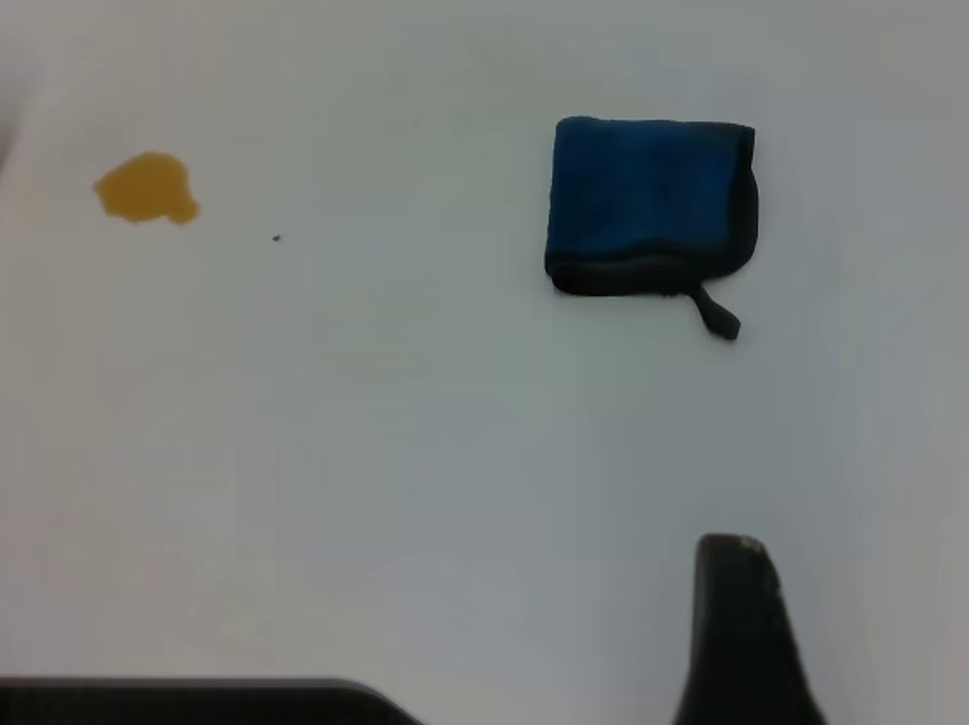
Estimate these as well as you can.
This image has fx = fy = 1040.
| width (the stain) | 5.1 centimeters |
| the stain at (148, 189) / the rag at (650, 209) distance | 29.5 centimeters |
